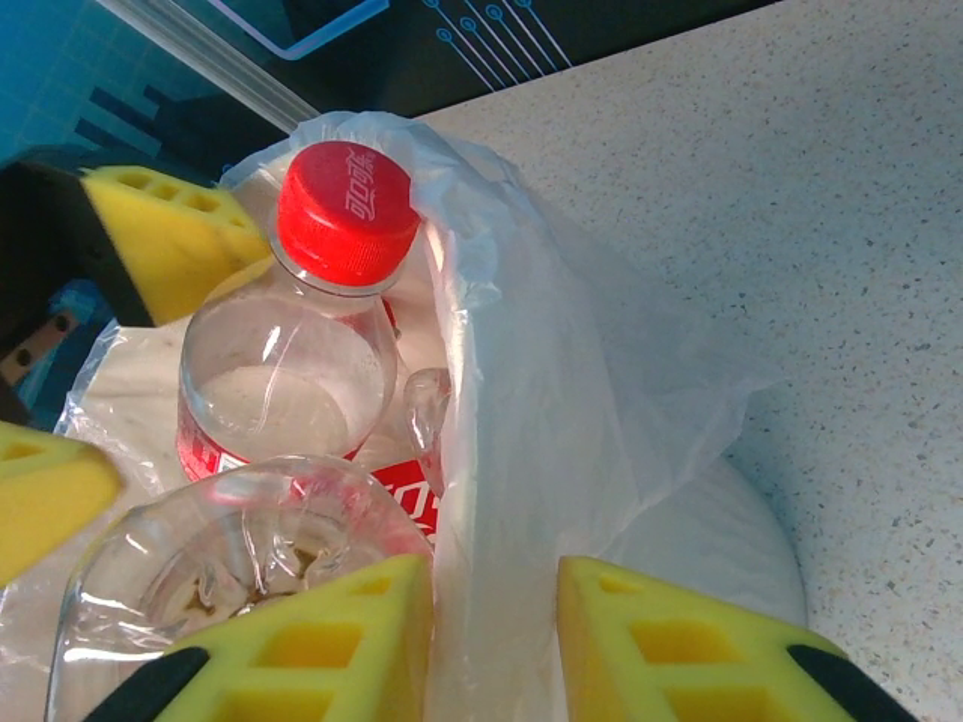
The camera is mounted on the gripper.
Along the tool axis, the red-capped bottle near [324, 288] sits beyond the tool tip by 5.7 centimetres.
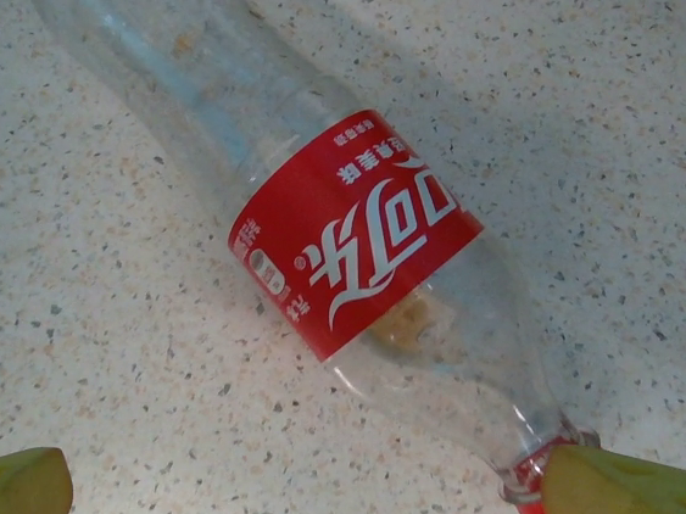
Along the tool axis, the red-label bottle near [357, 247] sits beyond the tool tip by 4.4 centimetres.
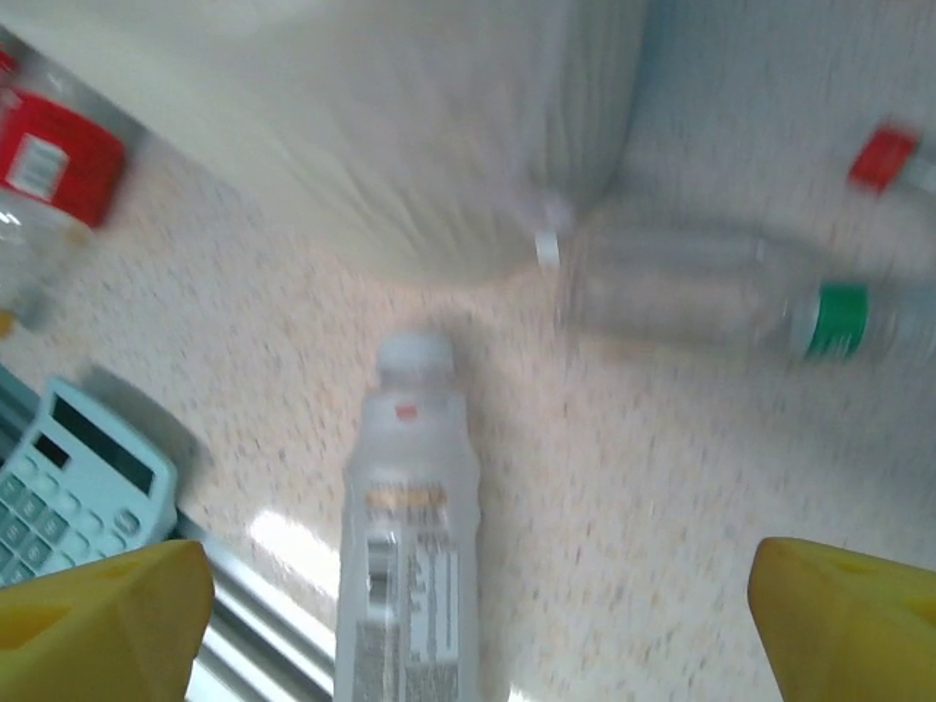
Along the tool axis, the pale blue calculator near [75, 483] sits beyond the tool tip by 20.8 centimetres.
